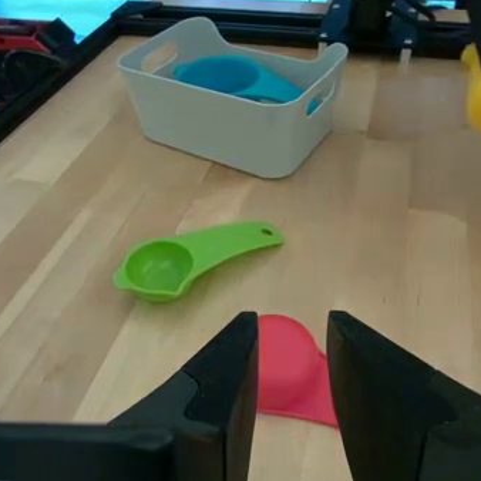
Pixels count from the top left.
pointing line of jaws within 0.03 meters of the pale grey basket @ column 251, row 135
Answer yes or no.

Yes.

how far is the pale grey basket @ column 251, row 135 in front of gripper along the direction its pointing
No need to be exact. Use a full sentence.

The remaining forward travel before the fingers are even with the pale grey basket @ column 251, row 135 is 0.31 meters.

